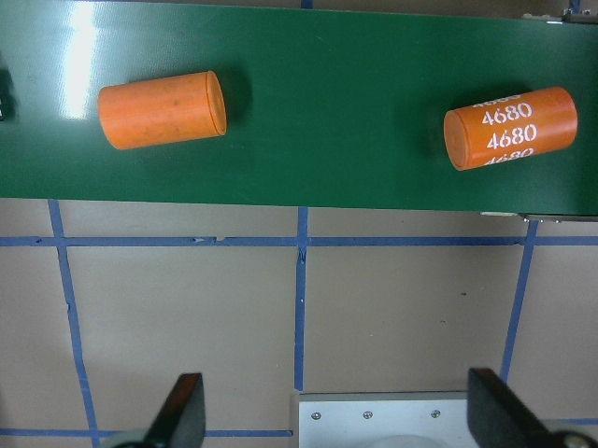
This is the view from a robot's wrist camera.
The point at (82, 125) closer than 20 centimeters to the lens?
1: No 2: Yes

1: No

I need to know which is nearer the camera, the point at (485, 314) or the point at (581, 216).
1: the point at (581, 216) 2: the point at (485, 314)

1: the point at (581, 216)

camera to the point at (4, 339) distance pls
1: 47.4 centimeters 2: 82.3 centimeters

1: 47.4 centimeters

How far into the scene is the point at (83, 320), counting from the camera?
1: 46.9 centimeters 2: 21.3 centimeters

1: 46.9 centimeters

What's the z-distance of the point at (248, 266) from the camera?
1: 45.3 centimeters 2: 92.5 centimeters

1: 45.3 centimeters

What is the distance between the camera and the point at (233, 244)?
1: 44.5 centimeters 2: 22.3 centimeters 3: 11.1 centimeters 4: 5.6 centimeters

1: 44.5 centimeters

